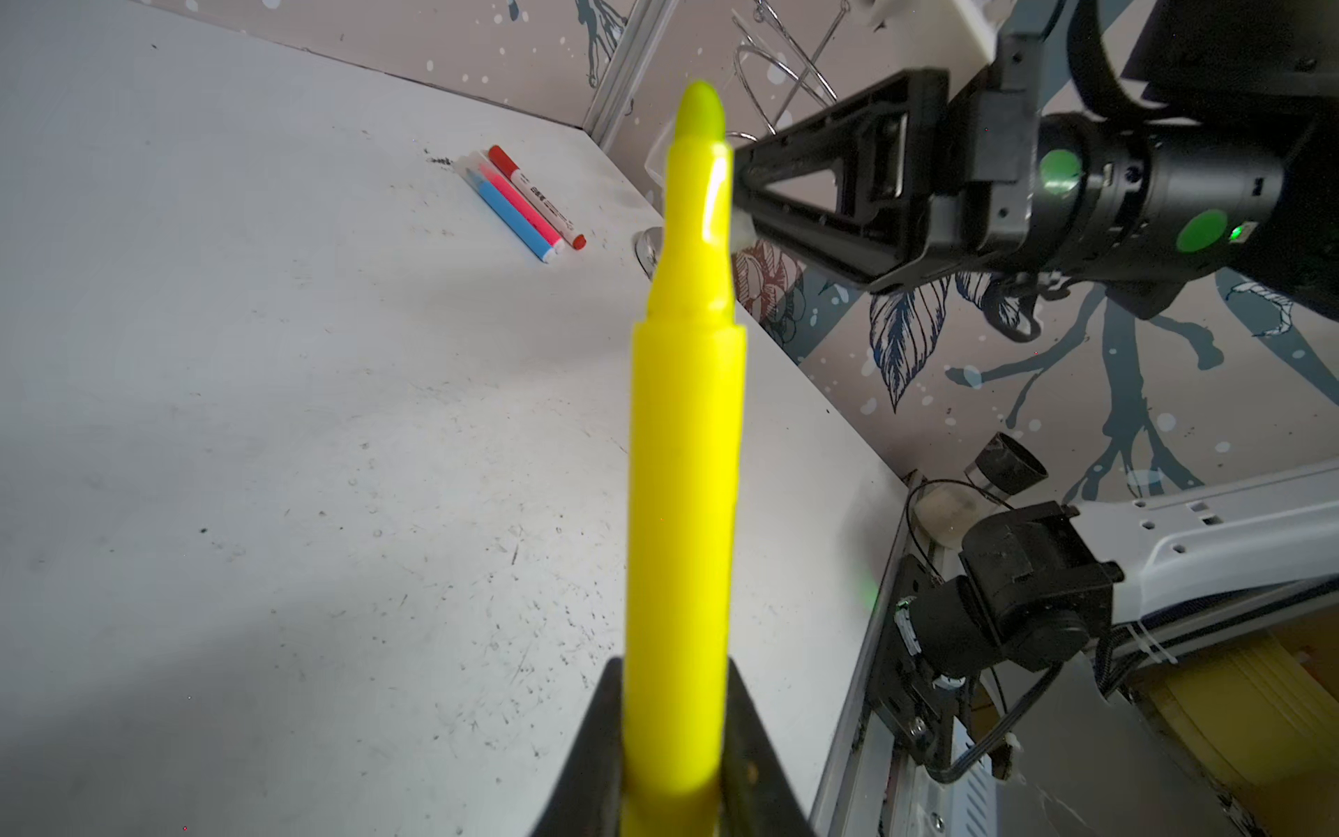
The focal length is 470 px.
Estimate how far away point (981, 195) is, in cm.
15.4
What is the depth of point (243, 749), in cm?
16.2
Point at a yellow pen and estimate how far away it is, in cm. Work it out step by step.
Pixel: (690, 338)
Edge pixels: (629, 458), (738, 461)
Span in pixels = sqrt((738 - 629)^2 + (461 - 458)^2) = 109 px
Real span ≈ 1.4 cm
Distance = focal length * real span / span in pixels = 470 * 1.4 / 109 = 6.0 cm
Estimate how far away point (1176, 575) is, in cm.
28.7
